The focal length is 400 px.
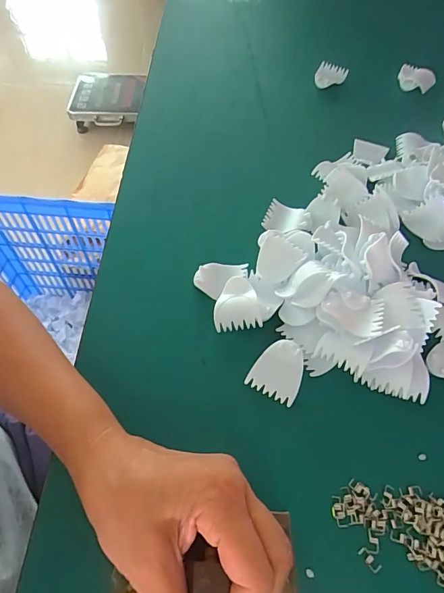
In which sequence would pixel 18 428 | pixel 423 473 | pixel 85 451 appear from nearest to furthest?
pixel 85 451, pixel 423 473, pixel 18 428

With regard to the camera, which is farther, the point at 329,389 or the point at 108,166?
the point at 108,166

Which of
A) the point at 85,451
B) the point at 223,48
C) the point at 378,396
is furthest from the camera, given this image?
the point at 223,48

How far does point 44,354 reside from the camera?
27.5cm

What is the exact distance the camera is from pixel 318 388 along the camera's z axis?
31.8 cm

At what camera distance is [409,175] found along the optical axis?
1.371 ft

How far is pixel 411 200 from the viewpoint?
1.362 feet

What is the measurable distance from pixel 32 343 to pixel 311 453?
21.1cm

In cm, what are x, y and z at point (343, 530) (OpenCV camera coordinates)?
(7.9, 15.3, 26.4)

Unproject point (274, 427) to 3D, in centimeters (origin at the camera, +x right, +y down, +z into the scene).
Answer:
(3.9, 9.7, 29.9)

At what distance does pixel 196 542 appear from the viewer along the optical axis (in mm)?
212

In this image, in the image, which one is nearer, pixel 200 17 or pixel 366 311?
pixel 366 311

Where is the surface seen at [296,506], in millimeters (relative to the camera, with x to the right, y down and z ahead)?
(50, 141, 272)

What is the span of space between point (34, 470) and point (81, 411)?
189mm

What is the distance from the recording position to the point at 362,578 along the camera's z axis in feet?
0.822

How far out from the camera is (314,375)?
32.2 cm

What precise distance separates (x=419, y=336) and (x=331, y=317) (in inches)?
2.65

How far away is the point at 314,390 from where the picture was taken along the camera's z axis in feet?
1.037

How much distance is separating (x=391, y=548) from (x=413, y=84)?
1.937ft

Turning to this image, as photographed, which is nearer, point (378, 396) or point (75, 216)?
point (378, 396)

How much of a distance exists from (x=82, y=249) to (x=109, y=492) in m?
0.848

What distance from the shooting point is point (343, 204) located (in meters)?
0.410

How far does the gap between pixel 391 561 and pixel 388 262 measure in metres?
0.217
